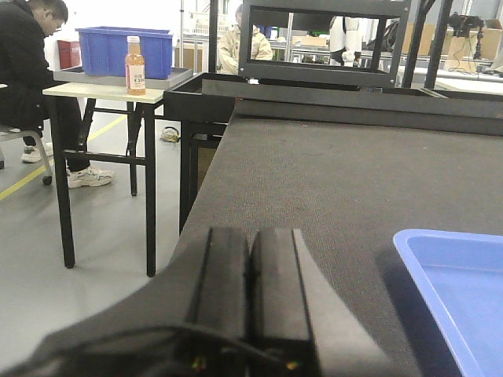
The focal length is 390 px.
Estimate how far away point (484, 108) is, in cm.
94.5
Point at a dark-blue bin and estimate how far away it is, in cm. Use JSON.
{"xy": [122, 49], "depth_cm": 134.6}
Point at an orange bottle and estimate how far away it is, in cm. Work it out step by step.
Pixel: (135, 64)
Edge pixels: (133, 36), (136, 94)
Size in the image = sqrt((136 - 133)^2 + (94 - 36)^2) = 58 px
Actual size: about 17.9 cm
Distance = focal length * actual size / size in the image = 390 * 17.9 / 58 = 120.4 cm
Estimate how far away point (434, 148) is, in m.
0.821
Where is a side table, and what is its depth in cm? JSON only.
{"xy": [103, 89], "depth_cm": 131.4}
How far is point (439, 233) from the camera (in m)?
0.408
